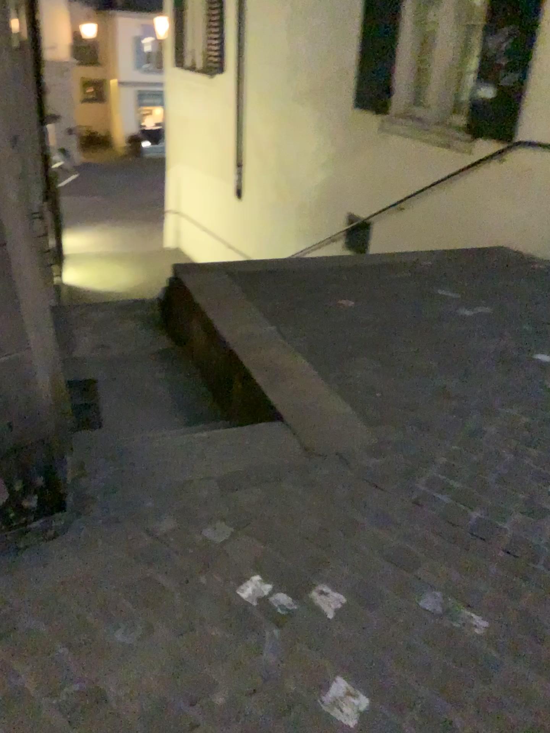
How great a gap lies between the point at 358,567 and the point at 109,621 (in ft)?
2.37

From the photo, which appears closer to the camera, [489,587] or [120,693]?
[120,693]

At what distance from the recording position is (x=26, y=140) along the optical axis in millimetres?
2061

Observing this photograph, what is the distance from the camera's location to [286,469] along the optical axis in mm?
2277

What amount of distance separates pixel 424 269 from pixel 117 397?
251 cm

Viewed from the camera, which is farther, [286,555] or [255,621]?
[286,555]

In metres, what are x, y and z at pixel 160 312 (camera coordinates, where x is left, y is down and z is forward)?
(0.90, -0.37, 4.83)

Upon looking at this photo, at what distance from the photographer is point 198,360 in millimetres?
4066

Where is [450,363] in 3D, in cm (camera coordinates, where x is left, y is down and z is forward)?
(-91, 3, 314)

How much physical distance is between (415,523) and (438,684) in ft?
1.96

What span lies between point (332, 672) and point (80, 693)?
0.58 metres

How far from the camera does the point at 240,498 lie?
2.11m

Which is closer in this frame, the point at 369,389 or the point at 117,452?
the point at 117,452

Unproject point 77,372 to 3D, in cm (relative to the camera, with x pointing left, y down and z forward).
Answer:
(126, 9, 390)

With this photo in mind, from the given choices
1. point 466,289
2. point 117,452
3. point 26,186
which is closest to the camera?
point 26,186

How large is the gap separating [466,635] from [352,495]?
63 cm

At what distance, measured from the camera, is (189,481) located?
86.4 inches

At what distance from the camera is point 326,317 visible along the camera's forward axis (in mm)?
3660

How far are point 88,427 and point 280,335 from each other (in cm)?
117

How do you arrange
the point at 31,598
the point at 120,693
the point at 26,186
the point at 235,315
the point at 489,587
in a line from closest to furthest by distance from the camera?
the point at 120,693
the point at 31,598
the point at 489,587
the point at 26,186
the point at 235,315

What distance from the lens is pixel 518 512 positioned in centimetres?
208

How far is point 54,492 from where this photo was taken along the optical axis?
194cm

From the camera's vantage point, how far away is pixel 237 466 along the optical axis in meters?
2.29
